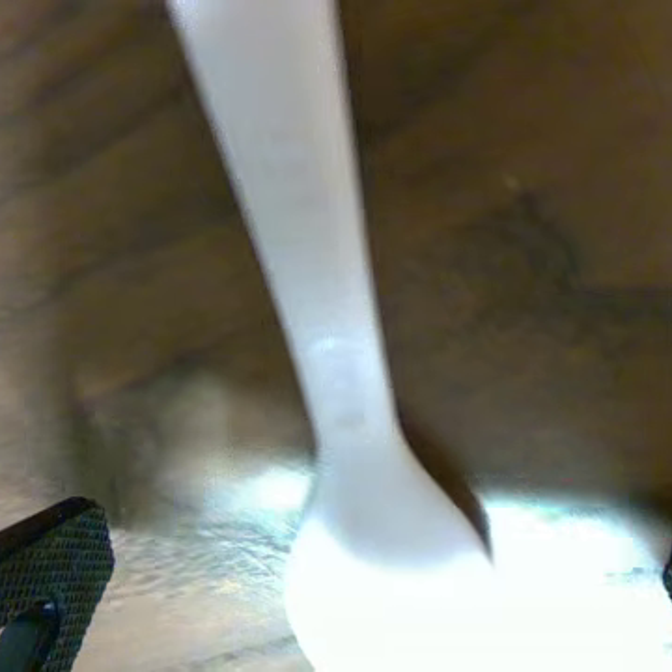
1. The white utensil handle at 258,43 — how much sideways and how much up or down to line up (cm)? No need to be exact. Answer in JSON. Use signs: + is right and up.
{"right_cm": -2, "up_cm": 7}
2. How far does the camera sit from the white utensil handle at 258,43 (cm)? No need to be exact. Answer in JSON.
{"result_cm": 8}
